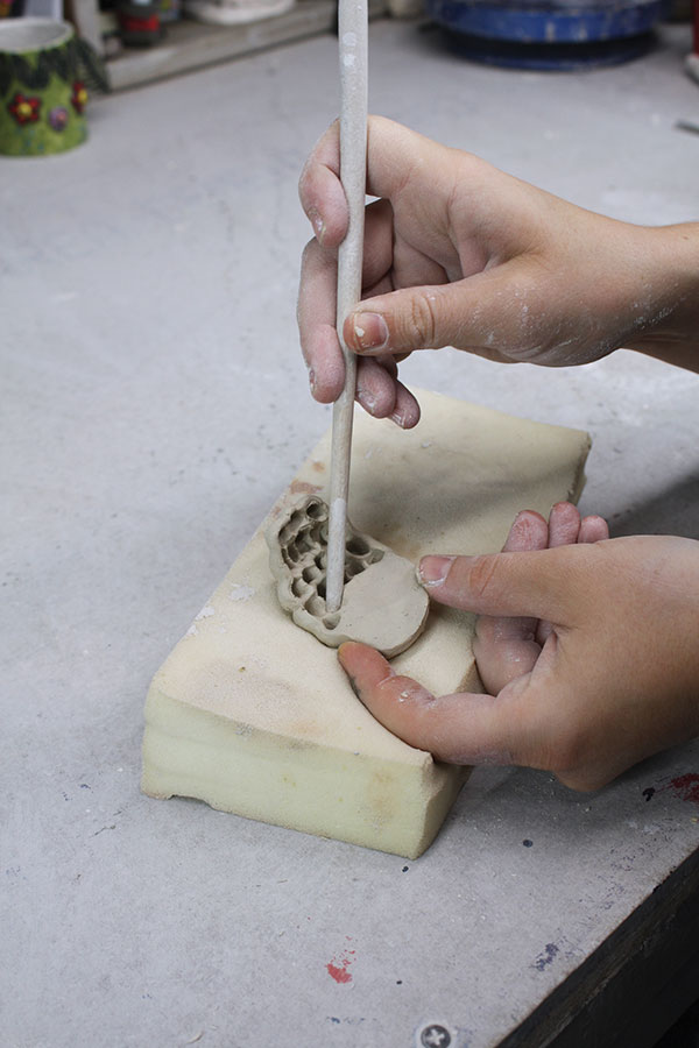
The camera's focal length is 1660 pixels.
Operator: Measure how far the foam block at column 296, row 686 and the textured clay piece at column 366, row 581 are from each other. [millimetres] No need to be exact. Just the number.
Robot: 50
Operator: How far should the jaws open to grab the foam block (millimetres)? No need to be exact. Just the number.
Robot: 100
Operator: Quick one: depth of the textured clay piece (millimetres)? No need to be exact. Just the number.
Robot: 557
